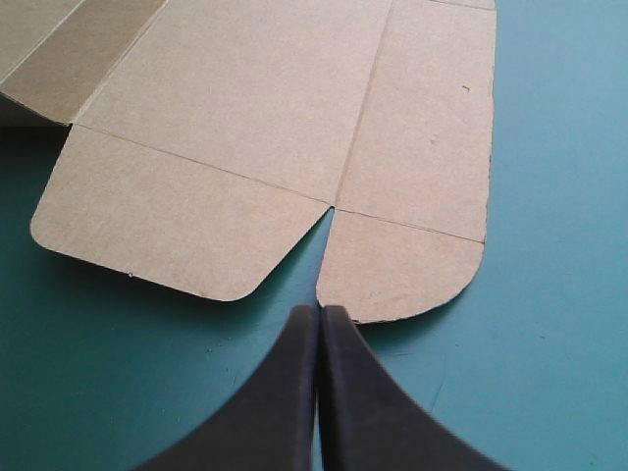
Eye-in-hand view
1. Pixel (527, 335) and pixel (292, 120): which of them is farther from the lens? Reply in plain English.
In this photo, of pixel (527, 335) and pixel (292, 120), the more distant one is pixel (292, 120).
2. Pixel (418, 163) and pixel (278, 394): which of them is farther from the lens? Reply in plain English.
In this photo, of pixel (418, 163) and pixel (278, 394), the more distant one is pixel (418, 163).
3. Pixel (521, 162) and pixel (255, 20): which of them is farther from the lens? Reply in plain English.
In this photo, of pixel (521, 162) and pixel (255, 20), the more distant one is pixel (255, 20).
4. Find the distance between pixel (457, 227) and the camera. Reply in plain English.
Relative to the camera, pixel (457, 227) sits at a depth of 12.1 inches.
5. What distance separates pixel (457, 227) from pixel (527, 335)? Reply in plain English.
The distance of pixel (457, 227) from pixel (527, 335) is about 2.9 inches.
